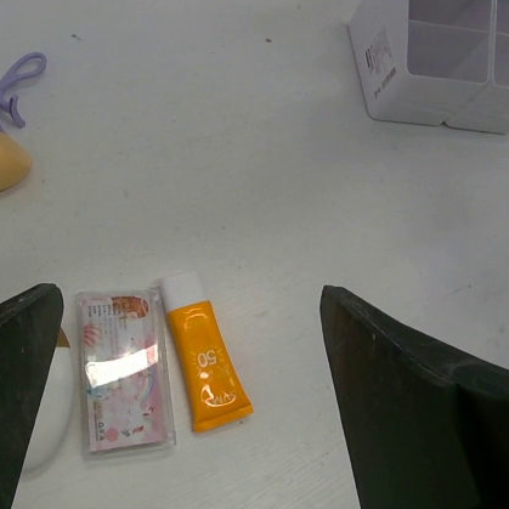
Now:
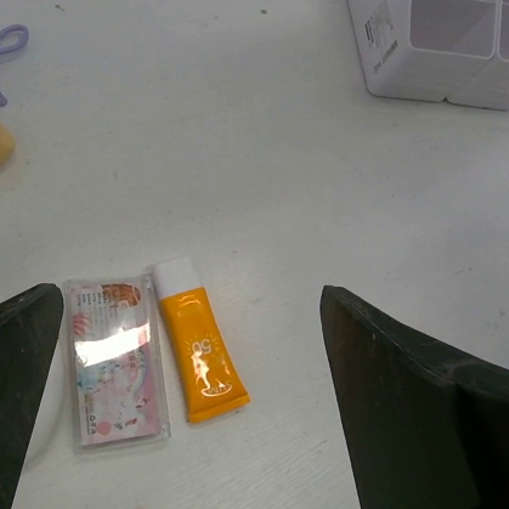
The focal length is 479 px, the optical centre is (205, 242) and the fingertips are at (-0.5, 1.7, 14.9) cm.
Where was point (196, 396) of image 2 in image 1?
[201, 406]
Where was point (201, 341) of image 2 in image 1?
[206, 352]
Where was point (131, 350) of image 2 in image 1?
[139, 360]
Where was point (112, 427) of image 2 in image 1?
[119, 433]
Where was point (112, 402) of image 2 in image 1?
[120, 410]
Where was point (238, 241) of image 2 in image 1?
[243, 257]
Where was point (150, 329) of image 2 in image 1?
[157, 341]
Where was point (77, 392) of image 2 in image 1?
[86, 400]
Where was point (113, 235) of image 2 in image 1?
[123, 250]
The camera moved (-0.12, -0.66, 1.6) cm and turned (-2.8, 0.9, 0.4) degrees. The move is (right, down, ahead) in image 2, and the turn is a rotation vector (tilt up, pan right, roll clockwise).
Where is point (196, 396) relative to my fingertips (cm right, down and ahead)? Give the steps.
Match in image 1: (201, 406)
Lens distortion: small
With the camera's turn undone = (201, 406) rotated by (2.8, -0.9, -0.4) degrees = (195, 380)
Shift in y = 380 - 396 = -16 px
Pixels from centre = 380 - 242 = 138 px
Depth = (focal length * move down - pixels from centre * move ahead) / shift = (479 * (-0.66) - 138 * 1.6) / (-16) = (-316.14 - 220.8) / (-16) = -536.94 / (-16) = 33.6 cm
Right of the camera = (x - centre x) * depth / focal length = (196 - 205) * 33.6 / 479 = -0.6 cm
Down from the camera = (y - centre y) * depth / focal length = (396 - 242) * 33.6 / 479 = 10.8 cm
Offset = (right, down, depth) - fingertips = (-0.6, 10.8, 33.6) - (-0.5, 1.7, 14.9) = (-0.1, 9.1, 18.7) cm
Would the fingertips close on that exact spot? no
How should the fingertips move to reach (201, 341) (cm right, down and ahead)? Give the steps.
Match in image 1: (206, 352)
Lens distortion: small
With the camera's turn undone = (206, 352) rotated by (2.8, -0.9, -0.4) degrees = (199, 328)
Shift in y = 328 - 341 = -13 px
Pixels from centre = 328 - 242 = 86 px
Depth = (focal length * move down - pixels from centre * move ahead) / shift = (479 * (-0.66) - 86 * 1.6) / (-13) = (-316.14 - 137.6) / (-13) = -453.74 / (-13) = 34.9 cm
Right of the camera = (x - centre x) * depth / focal length = (201 - 205) * 34.9 / 479 = -0.3 cm
Down from the camera = (y - centre y) * depth / focal length = (341 - 242) * 34.9 / 479 = 7.2 cm
Offset = (right, down, depth) - fingertips = (-0.3, 7.2, 34.9) - (-0.5, 1.7, 14.9) = (0.2, 5.5, 20.0) cm
Would the fingertips close on that exact spot? no
